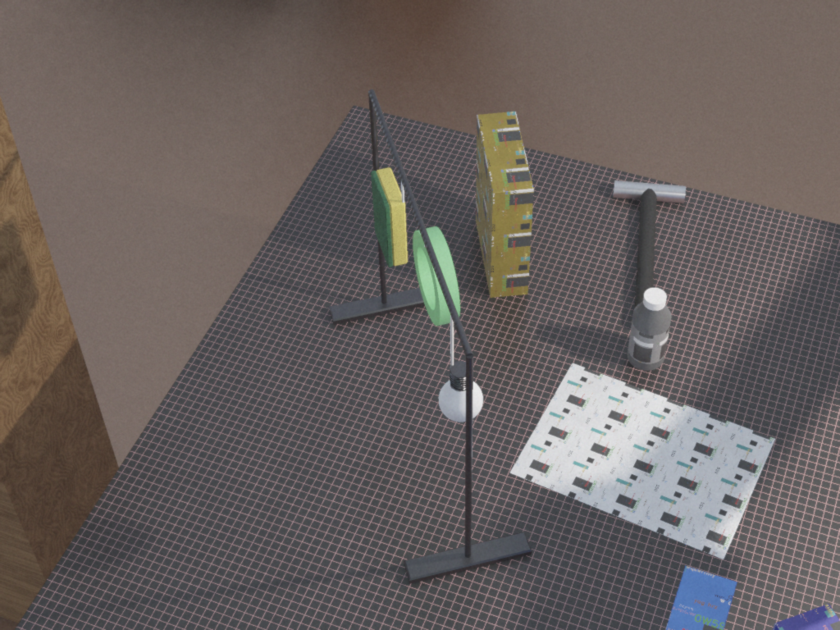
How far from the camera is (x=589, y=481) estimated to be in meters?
1.84

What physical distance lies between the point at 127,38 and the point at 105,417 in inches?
49.82

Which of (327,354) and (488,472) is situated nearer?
(488,472)

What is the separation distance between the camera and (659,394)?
193.7 centimetres

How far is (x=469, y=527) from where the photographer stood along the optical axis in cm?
170.6

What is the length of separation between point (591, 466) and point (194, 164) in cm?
178.2

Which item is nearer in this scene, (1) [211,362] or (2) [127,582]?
(2) [127,582]

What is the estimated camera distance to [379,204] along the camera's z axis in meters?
1.72

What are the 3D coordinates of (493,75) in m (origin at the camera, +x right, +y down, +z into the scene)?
(0.188, -0.613, 3.561)

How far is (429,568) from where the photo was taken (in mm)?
1748

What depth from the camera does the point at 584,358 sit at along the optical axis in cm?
198.2

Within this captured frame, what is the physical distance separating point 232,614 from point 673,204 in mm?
949

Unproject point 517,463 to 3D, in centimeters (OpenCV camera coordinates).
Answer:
(13.0, 19.8, 186.6)

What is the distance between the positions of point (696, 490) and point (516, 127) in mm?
569

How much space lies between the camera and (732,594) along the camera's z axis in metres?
1.52

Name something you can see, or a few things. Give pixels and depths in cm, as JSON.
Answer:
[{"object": "box", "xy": [503, 203], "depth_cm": 191.8}]

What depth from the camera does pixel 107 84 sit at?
3567 mm

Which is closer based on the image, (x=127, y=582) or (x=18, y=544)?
(x=127, y=582)
